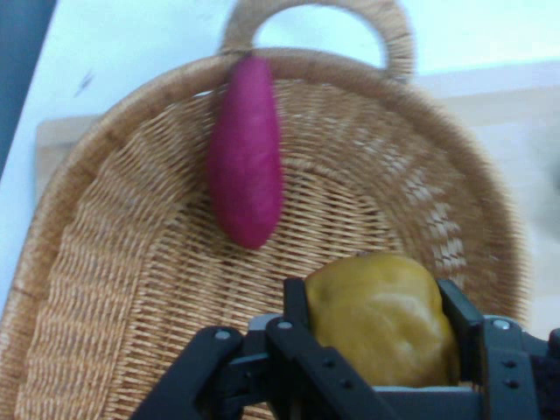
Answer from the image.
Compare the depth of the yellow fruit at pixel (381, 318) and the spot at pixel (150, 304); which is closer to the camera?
It looks like the yellow fruit at pixel (381, 318) is nearer.
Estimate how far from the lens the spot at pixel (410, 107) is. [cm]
Estimated at 30.3 cm.
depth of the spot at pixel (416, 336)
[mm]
Close to 143 mm.
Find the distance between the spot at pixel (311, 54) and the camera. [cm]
31.4 cm or so.
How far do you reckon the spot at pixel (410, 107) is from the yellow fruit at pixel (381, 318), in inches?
Just about 7.3 in.
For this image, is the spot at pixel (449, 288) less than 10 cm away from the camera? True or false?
false
